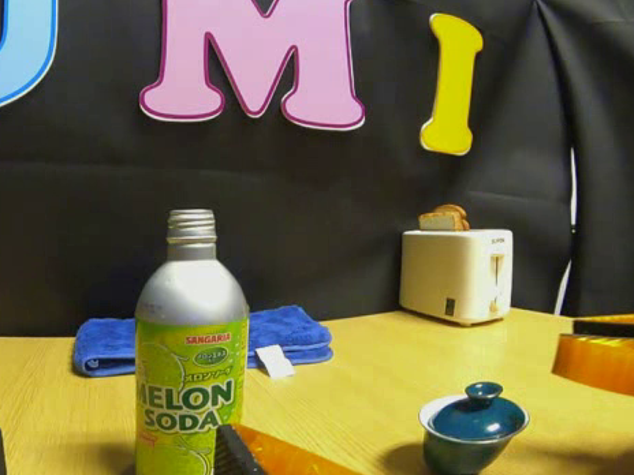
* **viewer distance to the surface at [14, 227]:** 18 in
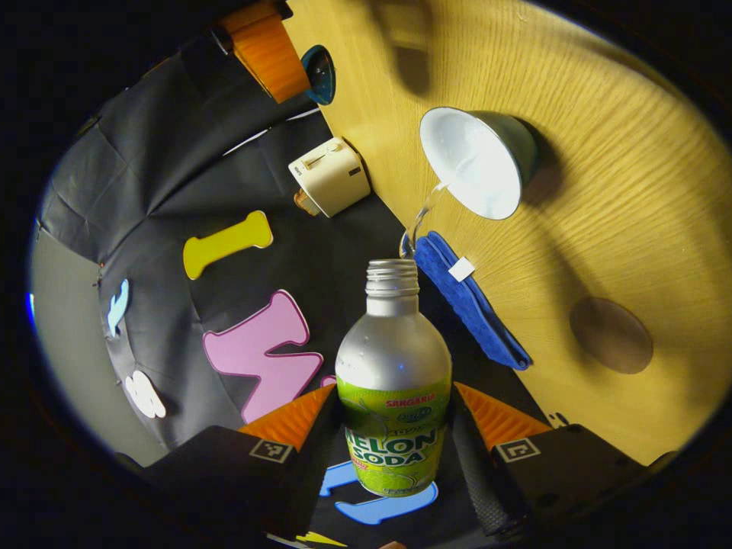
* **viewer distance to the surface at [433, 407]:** 4 in
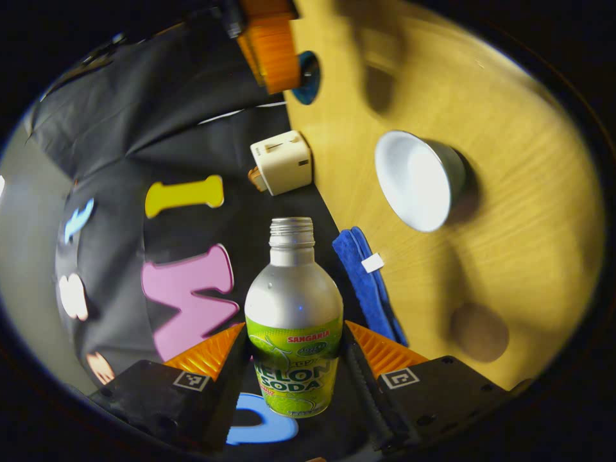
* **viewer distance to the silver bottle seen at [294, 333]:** 4 in
